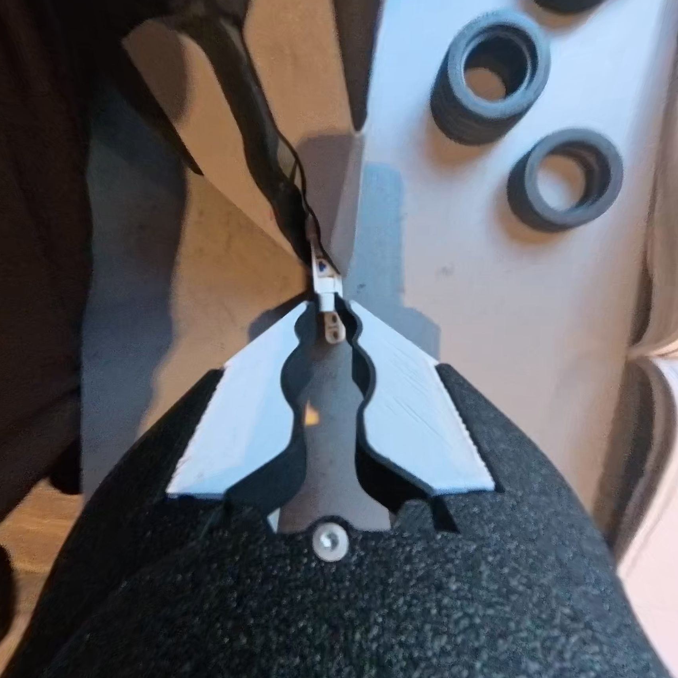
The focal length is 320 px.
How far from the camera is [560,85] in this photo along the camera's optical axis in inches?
6.02

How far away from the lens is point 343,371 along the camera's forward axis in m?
0.165

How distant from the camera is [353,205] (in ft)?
0.400

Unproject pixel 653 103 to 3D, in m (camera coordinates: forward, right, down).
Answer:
(0.152, 0.146, -0.110)

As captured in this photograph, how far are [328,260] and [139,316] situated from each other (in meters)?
0.106

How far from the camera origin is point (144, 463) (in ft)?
0.220

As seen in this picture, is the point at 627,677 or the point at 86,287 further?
the point at 86,287

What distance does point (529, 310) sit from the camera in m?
0.160

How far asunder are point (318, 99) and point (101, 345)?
0.523 ft

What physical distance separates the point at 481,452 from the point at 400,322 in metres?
0.096

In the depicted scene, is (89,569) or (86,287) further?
(86,287)

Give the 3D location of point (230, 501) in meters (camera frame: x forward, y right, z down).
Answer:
(0.062, -0.021, 0.032)

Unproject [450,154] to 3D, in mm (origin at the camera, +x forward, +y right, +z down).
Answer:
(156, 54, -90)

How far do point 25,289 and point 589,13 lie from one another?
0.273m

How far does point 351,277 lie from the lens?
161 millimetres

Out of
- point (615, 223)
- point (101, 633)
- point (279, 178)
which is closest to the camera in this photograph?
point (101, 633)

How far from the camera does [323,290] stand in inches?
5.74

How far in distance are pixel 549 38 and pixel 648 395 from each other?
17.7cm

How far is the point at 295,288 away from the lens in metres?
0.163

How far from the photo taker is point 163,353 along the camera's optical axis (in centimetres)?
16.6

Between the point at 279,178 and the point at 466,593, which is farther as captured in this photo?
the point at 279,178

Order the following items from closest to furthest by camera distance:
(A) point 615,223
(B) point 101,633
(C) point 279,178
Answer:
(B) point 101,633, (C) point 279,178, (A) point 615,223

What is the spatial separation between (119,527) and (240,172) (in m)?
0.112
